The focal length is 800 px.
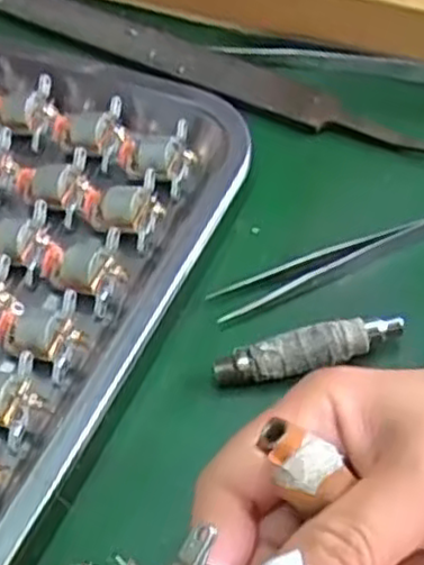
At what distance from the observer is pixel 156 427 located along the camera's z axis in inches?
11.59

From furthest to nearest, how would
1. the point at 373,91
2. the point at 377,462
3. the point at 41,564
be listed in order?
the point at 373,91
the point at 41,564
the point at 377,462

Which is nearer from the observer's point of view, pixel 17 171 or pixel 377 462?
pixel 377 462

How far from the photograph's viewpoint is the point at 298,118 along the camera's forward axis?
378 mm

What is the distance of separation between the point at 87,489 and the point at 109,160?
5.99 inches

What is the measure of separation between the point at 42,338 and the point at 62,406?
0.092 ft

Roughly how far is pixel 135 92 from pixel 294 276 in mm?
128

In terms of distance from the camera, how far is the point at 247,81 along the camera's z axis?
1.298 feet

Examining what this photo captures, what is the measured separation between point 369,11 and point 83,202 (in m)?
0.160

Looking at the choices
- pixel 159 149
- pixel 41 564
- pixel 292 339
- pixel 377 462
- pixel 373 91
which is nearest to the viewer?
pixel 377 462

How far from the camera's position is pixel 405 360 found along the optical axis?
0.977ft

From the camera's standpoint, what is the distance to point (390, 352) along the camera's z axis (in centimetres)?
29.7

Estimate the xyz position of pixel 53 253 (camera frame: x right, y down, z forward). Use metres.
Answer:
(-0.063, -0.011, 0.331)

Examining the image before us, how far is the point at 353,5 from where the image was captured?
381 millimetres

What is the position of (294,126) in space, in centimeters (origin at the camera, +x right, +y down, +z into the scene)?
(3.9, -7.2, 37.8)

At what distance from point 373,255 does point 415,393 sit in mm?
119

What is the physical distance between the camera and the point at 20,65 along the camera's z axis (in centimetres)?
41.1

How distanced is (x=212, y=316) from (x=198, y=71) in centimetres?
14.5

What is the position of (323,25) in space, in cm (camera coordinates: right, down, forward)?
(5.4, -12.4, 39.4)

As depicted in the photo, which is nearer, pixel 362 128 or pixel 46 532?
pixel 46 532

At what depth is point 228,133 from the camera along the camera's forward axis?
363 mm

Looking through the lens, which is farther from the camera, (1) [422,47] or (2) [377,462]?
(1) [422,47]

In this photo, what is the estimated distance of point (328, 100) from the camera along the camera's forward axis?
38.5 cm
